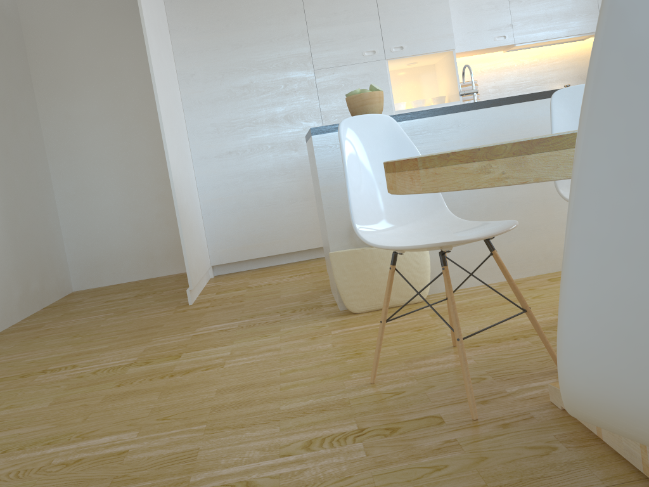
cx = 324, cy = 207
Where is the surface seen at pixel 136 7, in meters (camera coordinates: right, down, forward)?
(-1.69, -1.80, 5.05)

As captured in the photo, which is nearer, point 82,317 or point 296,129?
point 82,317

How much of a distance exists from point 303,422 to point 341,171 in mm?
1453

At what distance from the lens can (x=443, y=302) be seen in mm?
2731

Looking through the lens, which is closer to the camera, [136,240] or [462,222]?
[462,222]

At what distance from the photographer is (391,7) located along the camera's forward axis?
4.62 m

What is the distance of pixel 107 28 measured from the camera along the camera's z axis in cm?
504

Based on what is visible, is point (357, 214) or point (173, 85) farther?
point (173, 85)

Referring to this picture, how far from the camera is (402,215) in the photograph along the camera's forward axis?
1952mm

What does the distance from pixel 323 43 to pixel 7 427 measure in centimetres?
354

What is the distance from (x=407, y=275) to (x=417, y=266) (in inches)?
2.8

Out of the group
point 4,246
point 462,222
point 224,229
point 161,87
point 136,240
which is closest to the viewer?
point 462,222

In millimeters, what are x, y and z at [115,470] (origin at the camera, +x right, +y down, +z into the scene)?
(-580, 729, 1558)

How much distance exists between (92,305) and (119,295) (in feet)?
0.88

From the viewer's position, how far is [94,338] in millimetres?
3176

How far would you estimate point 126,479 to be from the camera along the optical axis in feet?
4.93

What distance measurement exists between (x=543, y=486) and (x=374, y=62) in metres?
3.89

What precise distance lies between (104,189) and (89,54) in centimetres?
122

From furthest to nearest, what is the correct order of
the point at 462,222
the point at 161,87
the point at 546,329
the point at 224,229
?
the point at 224,229, the point at 161,87, the point at 546,329, the point at 462,222

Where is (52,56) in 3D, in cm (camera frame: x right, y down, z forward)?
(-243, -135, 502)

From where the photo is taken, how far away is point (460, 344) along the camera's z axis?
1566mm

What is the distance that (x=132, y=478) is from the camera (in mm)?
1499

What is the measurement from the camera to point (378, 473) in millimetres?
1332
